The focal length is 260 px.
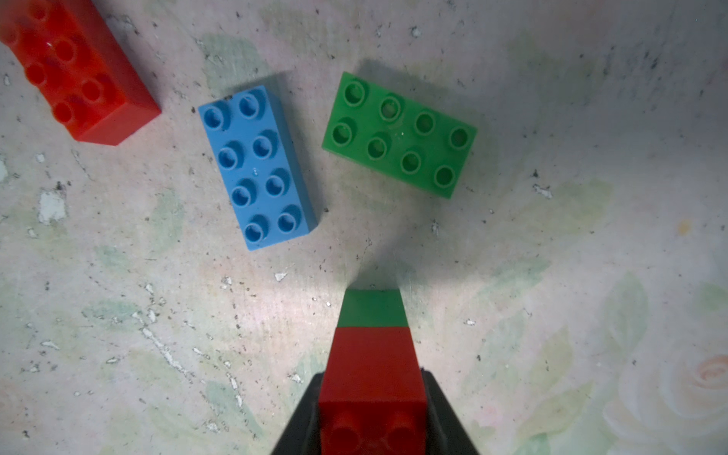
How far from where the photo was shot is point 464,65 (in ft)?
0.422

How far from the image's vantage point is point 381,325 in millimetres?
112

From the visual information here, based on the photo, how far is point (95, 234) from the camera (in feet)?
0.481

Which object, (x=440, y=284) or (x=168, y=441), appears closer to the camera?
(x=440, y=284)

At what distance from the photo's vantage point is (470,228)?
0.141 metres

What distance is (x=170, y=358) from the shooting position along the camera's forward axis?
0.158 metres

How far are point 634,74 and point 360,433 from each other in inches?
7.52

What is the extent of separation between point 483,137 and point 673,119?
95 millimetres

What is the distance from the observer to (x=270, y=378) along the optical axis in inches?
6.25

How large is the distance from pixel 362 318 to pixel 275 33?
135 millimetres

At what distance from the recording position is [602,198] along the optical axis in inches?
5.38

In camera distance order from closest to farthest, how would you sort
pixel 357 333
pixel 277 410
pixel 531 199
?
pixel 357 333, pixel 531 199, pixel 277 410

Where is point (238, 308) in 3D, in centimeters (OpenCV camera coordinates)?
(-7.4, 4.5, 15.2)

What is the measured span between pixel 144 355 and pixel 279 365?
83mm

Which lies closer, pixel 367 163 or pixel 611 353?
pixel 367 163

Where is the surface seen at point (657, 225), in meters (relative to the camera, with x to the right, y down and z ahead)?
(0.160, -0.001, 0.138)

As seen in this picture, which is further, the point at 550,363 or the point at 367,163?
the point at 550,363

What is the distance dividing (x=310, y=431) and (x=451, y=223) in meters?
0.110

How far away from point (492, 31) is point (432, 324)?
145 mm

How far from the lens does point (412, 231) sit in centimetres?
14.2

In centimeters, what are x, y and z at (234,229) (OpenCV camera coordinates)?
(-7.2, 0.1, 14.4)

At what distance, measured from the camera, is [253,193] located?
118 mm

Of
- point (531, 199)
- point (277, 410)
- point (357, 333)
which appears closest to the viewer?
point (357, 333)
